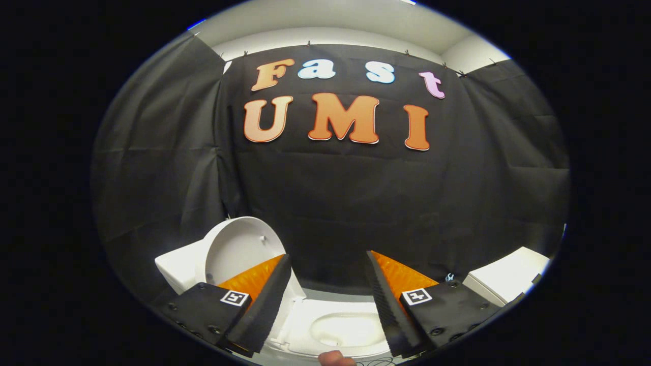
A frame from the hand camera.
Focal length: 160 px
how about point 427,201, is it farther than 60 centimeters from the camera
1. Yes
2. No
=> 1
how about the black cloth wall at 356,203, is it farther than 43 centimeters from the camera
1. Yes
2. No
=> 1
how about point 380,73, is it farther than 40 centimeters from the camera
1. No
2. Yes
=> 2
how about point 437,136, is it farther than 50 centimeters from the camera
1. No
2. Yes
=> 2
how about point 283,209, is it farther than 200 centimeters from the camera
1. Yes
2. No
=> 2
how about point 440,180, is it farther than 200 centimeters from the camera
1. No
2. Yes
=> 1
